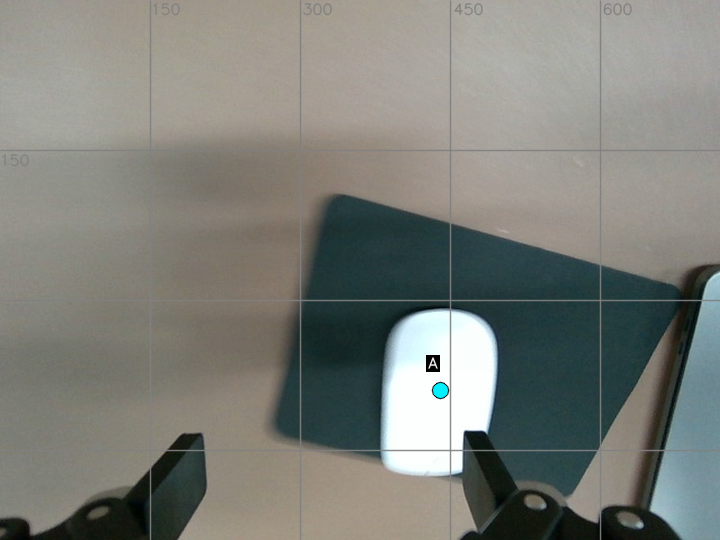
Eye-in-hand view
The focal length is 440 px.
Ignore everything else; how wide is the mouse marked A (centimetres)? About 6 cm
